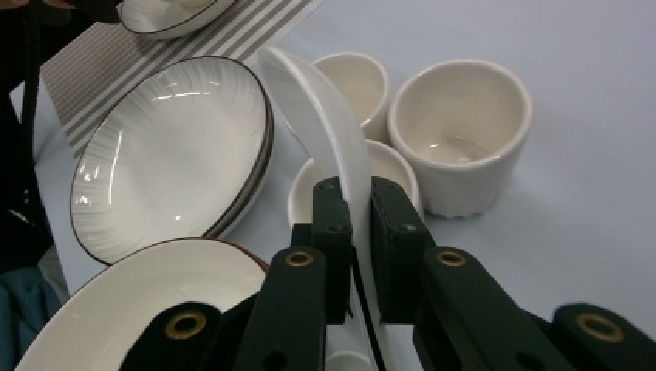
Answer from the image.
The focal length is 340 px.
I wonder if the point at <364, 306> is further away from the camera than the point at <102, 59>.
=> No.
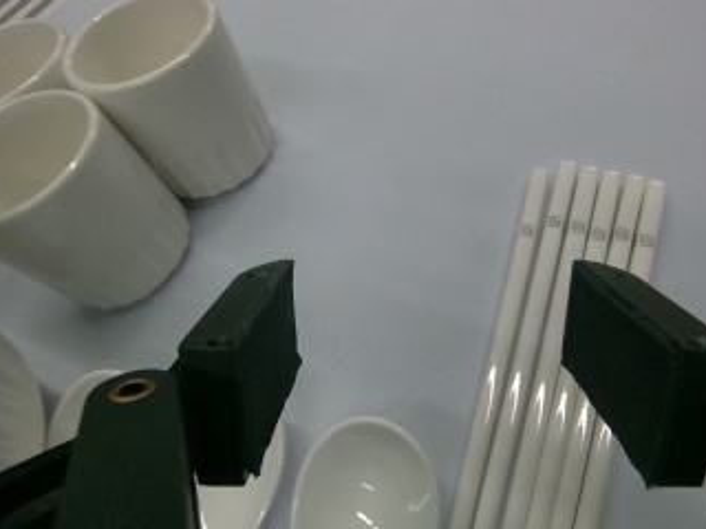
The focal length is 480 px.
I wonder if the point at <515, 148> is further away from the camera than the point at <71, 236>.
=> Yes.
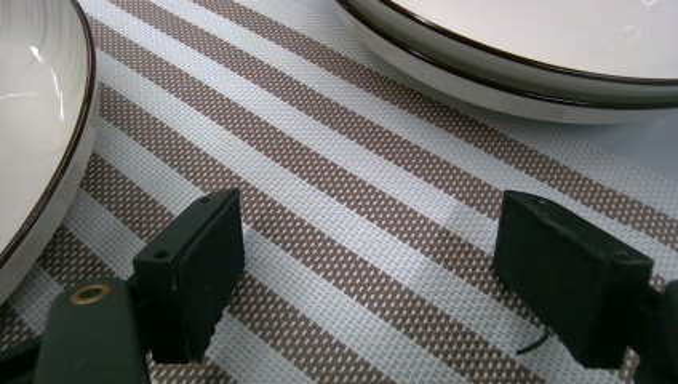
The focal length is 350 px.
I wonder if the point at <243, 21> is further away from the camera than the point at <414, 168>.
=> Yes.
